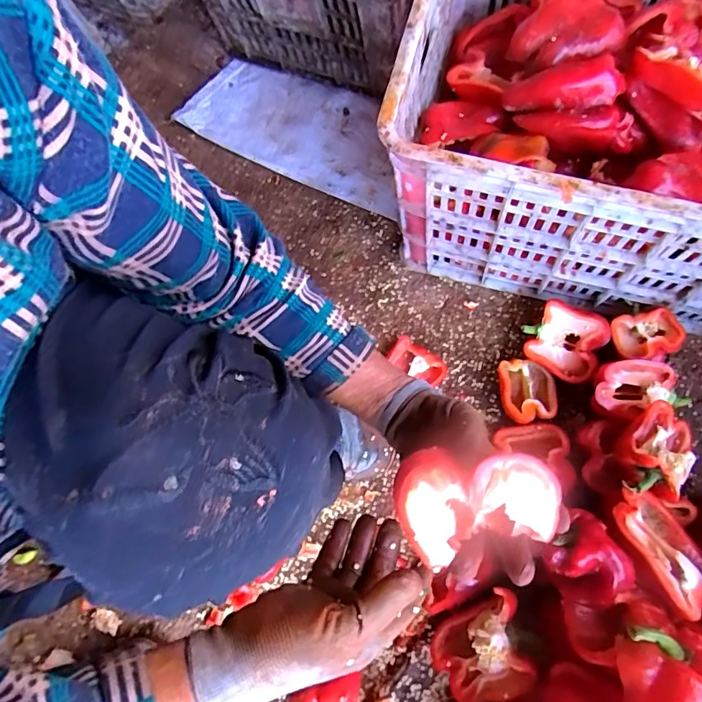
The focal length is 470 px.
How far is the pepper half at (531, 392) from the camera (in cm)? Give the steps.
Edges: (524, 359), (524, 425)
Physical size ≈ 8.9 cm
Size in the image = 425 - 359 = 66 px
Distance = focal length * physical size / size in the image = 470 * 8.9 / 66 = 63.4 cm
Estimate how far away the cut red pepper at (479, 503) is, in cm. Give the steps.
Edges: (394, 512), (565, 512)
Physical size ≈ 12.3 cm
Size in the image = 565 - 394 = 171 px
Distance = focal length * physical size / size in the image = 470 * 12.3 / 171 = 33.8 cm
